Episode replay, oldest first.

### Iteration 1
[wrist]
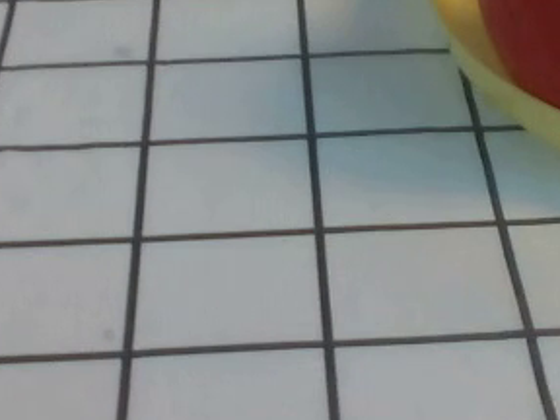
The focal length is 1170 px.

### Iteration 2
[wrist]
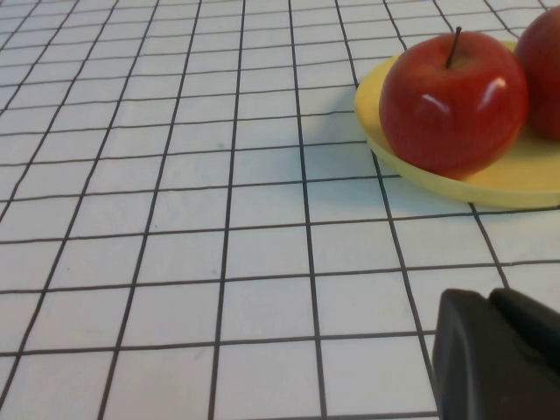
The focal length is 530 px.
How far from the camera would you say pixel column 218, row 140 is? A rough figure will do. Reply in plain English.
15 inches from the camera.
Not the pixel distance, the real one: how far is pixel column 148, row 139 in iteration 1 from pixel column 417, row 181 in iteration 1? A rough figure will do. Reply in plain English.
Around 3 inches.
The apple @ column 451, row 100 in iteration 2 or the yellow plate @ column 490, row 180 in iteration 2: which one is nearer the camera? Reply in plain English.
That would be the apple.
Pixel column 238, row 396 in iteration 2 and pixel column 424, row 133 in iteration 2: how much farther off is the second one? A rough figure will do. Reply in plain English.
About 2 inches further away.
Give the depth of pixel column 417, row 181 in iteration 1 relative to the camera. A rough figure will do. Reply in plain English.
That's 13 inches.
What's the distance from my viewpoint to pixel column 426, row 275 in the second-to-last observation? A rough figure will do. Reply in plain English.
Roughly 12 inches.
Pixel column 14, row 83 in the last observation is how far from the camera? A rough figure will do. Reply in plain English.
That's 19 inches.
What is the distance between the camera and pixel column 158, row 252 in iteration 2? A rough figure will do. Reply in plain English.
It's about 12 inches away.
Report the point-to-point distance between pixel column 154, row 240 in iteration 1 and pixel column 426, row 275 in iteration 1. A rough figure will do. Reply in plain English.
The distance is about 3 inches.
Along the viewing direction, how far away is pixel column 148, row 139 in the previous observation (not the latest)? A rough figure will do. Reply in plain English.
Roughly 14 inches from the viewpoint.
